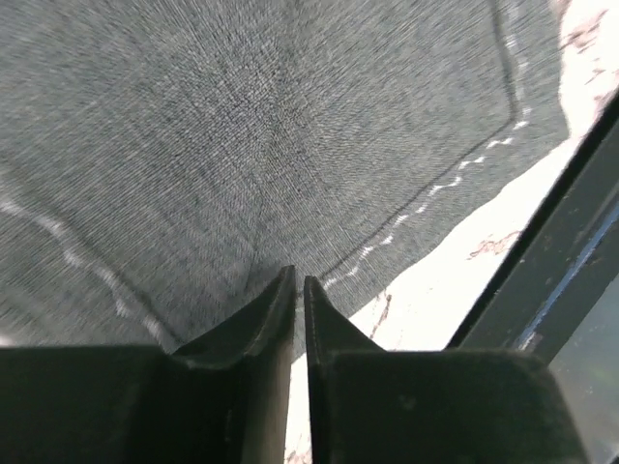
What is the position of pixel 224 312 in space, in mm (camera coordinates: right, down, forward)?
(-36, 32, 157)

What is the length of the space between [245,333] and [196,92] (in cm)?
7.9

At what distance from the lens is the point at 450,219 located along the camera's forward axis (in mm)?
199

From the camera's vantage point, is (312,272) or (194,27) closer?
(194,27)

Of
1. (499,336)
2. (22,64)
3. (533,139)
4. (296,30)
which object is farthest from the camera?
(499,336)

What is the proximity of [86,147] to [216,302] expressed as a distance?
73mm

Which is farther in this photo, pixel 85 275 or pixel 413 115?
pixel 413 115

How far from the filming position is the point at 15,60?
0.099 meters

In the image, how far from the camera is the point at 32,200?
11.1 centimetres

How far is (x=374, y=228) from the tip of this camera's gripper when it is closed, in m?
0.049

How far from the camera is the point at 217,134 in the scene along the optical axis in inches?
5.03

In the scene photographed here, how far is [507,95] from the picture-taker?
7.15 inches

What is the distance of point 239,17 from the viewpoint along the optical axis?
11.7cm

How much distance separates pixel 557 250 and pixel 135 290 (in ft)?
0.861

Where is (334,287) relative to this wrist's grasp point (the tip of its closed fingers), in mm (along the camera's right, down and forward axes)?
(17, 5, 30)

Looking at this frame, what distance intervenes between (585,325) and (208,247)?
333mm

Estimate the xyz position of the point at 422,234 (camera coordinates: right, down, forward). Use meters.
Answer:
(0.057, -0.001, 0.195)

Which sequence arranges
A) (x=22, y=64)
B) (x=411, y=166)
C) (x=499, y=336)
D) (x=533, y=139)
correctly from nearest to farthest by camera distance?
(x=22, y=64) < (x=411, y=166) < (x=533, y=139) < (x=499, y=336)

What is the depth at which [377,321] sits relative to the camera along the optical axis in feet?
0.692

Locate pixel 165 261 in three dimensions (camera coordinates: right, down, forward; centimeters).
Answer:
(-5.3, 0.9, 13.6)

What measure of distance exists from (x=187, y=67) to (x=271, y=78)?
27 mm

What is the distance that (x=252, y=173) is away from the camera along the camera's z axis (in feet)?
0.454

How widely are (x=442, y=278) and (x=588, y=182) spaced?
0.395 ft

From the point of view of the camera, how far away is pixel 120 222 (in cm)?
12.5

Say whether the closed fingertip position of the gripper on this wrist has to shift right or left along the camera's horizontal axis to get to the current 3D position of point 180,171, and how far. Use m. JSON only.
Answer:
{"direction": "left", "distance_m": 0.038}

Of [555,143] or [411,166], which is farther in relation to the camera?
[555,143]

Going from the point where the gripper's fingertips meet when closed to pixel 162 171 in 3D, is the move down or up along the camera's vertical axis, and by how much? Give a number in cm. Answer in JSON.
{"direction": "up", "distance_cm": 4.0}
